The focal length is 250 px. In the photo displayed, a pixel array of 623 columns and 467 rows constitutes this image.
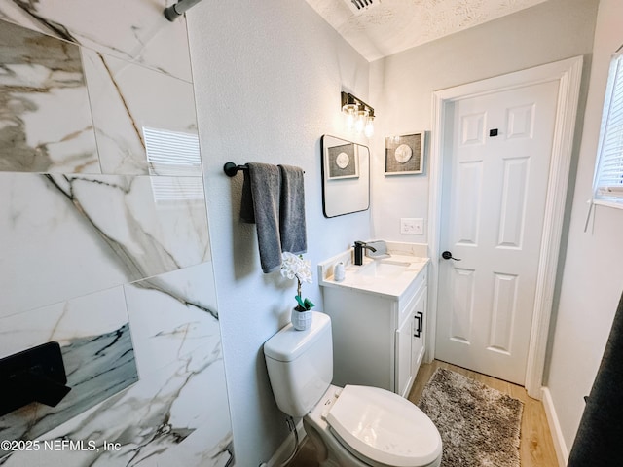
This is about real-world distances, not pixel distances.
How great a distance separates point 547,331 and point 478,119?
4.87 feet

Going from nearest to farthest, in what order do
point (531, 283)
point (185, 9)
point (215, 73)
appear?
point (185, 9) < point (215, 73) < point (531, 283)

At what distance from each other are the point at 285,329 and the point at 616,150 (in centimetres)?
162

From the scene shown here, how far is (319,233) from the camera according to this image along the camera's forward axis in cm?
155

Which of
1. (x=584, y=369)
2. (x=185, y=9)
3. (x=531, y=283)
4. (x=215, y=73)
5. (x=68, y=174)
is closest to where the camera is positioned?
(x=68, y=174)

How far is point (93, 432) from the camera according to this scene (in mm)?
648

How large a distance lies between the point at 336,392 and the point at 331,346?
0.23m

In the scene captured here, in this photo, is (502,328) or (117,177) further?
(502,328)

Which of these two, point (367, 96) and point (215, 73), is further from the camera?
point (367, 96)

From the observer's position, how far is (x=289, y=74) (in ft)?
4.11

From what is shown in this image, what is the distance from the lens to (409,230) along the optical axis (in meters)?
2.02

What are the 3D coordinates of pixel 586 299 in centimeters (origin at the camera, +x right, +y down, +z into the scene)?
(130, 31, 119)

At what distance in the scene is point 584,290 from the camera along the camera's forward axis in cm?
122

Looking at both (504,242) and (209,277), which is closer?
(209,277)

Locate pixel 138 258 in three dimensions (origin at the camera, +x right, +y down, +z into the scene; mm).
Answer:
(-491, 71, 712)

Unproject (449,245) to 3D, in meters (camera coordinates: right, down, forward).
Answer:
(1.06, 0.09, 1.94)

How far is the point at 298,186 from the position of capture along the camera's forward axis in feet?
3.92

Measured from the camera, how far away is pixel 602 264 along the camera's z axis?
1066 millimetres

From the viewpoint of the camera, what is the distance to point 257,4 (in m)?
1.06

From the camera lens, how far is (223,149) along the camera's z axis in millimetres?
965

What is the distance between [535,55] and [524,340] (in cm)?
184

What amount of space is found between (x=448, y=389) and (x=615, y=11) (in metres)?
2.24

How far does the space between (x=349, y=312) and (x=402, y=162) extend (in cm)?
121
